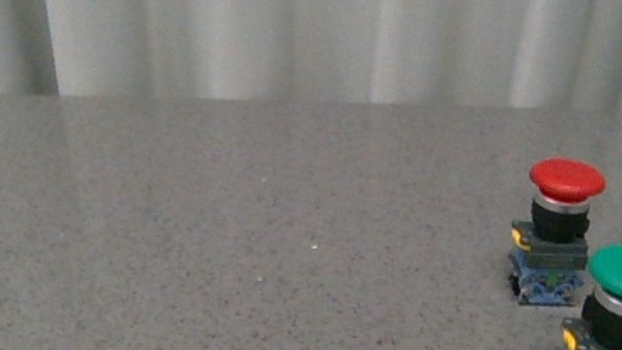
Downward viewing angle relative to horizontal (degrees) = 24
